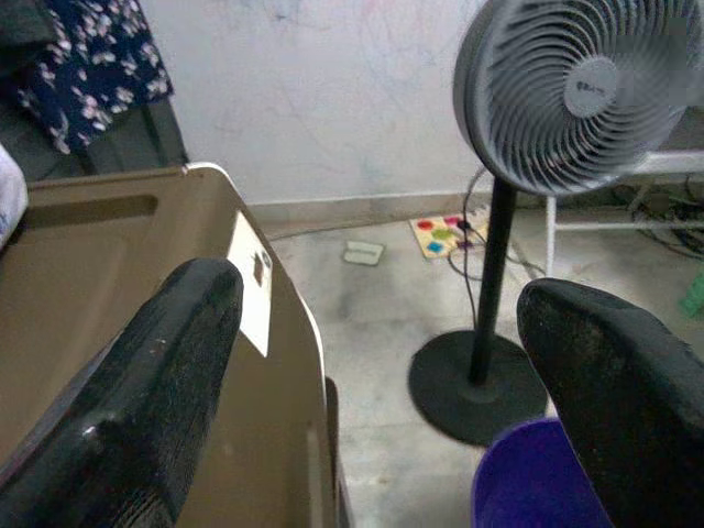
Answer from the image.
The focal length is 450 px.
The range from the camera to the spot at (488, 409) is 0.907 m.
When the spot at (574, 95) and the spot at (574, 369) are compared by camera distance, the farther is the spot at (574, 95).
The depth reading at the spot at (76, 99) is 0.752 m.
